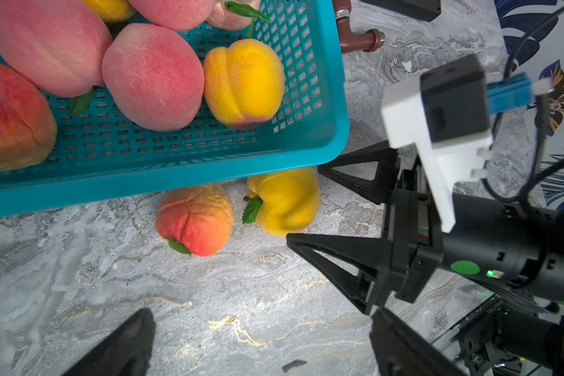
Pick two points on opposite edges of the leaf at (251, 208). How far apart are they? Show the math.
Physical size ~ 2.9 cm
Opposite edges: (246, 223), (256, 196)
Size in the image = sqrt((256 - 246)**2 + (223 - 196)**2) = 29 px
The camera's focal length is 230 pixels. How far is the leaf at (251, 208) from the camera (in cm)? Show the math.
Distance = focal length * physical size / size in the image = 230 * 2.9 / 29 = 23.0 cm
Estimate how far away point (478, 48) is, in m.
0.440
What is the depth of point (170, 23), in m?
0.183
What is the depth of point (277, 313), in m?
0.273
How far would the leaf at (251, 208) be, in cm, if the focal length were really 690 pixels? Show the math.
Distance = focal length * physical size / size in the image = 690 * 2.9 / 29 = 69.0 cm
